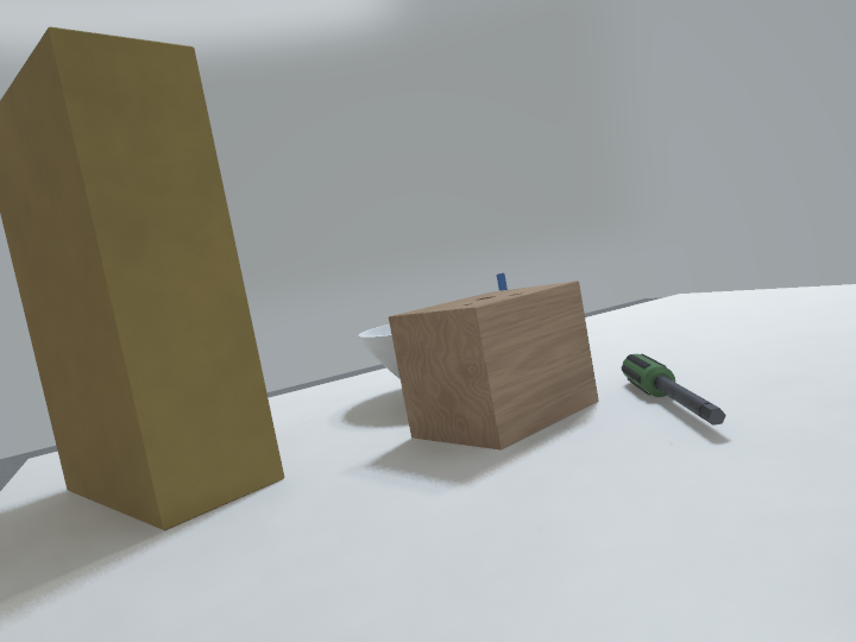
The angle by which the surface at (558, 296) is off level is 90 deg.
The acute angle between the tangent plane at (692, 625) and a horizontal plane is 0 deg.
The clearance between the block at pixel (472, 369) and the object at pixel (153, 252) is 0.076m.
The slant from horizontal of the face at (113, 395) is 90 deg.
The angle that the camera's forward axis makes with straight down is 85 deg.
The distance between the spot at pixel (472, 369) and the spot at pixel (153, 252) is 0.163m.
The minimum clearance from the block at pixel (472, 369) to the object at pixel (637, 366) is 0.023m.
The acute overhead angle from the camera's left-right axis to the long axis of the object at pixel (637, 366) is 86 deg.
